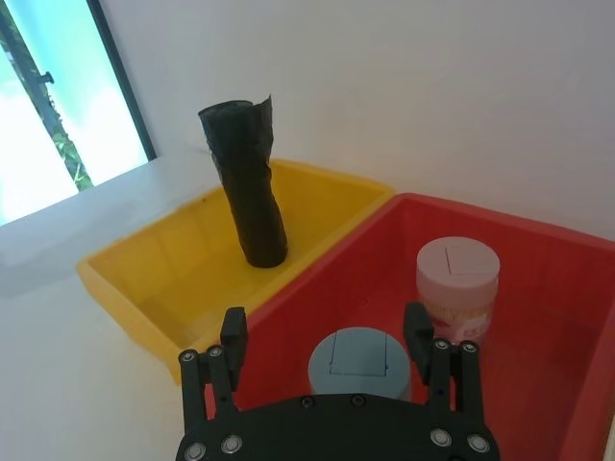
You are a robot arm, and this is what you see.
The grey-lidded jar seen at (356, 363) vs the spot at (37, 195): is the first one farther from the camera? (Y/N)
N
In this picture, how far from the camera is the spot at (373, 157)? Roughly is fine.
45 cm
From the camera, how far is the spot at (260, 268)? Roughly is fine.
39 cm
